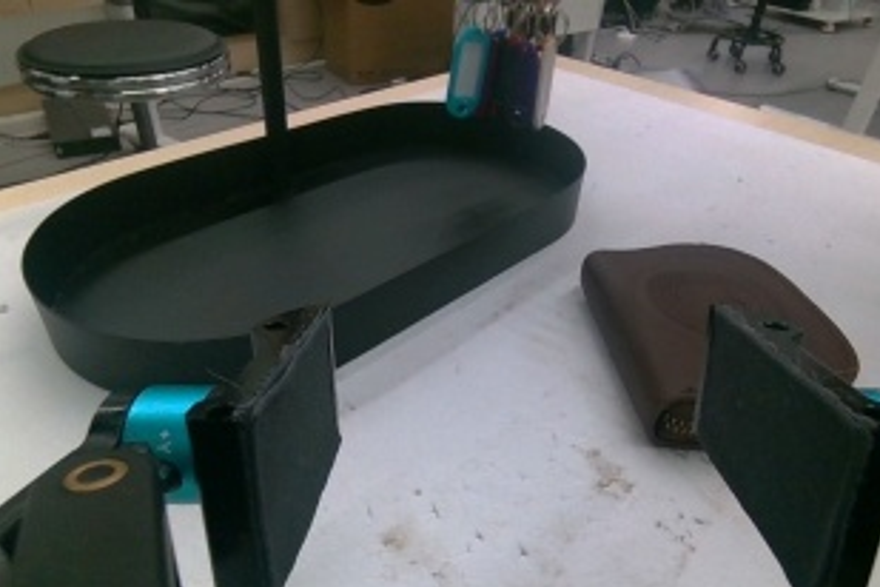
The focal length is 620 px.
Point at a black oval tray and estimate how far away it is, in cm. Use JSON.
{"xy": [417, 198], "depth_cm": 36.7}
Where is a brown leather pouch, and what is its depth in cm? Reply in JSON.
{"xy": [653, 289], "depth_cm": 25.7}
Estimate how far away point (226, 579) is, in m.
0.079
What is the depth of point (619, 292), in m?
0.257
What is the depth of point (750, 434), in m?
0.092
